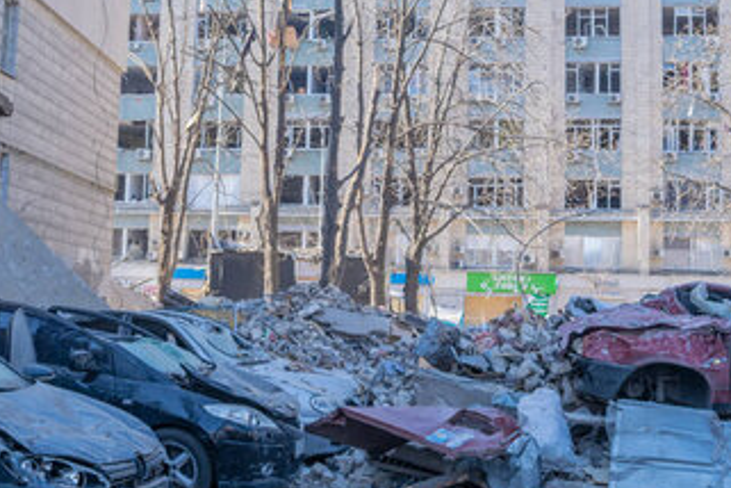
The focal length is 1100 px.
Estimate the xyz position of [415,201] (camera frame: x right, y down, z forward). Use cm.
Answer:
(139, -118, 3057)

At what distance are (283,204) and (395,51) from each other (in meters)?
19.1

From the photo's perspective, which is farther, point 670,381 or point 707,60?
point 707,60

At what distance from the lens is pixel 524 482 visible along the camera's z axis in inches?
352

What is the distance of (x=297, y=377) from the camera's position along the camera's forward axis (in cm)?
1335

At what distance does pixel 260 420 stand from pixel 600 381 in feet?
14.9

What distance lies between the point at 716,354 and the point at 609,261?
3583 centimetres

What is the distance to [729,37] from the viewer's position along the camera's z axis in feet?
150

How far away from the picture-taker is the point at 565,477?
952 centimetres

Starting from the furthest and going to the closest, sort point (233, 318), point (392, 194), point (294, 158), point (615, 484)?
point (294, 158)
point (392, 194)
point (233, 318)
point (615, 484)

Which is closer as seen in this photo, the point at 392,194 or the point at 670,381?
the point at 670,381

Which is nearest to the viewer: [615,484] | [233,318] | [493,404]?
[615,484]

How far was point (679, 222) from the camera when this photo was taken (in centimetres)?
4646

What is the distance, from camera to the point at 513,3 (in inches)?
1919

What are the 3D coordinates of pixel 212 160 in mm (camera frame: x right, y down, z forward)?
(-6885, -3754, 49400)

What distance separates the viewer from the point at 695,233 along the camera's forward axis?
46471mm

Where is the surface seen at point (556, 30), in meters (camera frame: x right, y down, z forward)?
(8.51, -9.48, 48.83)

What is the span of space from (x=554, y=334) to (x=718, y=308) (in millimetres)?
2726

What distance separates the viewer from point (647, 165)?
47.2 meters

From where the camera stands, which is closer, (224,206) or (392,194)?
(392,194)

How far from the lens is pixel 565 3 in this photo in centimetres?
4893

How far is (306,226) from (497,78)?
39.1 ft

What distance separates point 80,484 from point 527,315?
13.6 metres
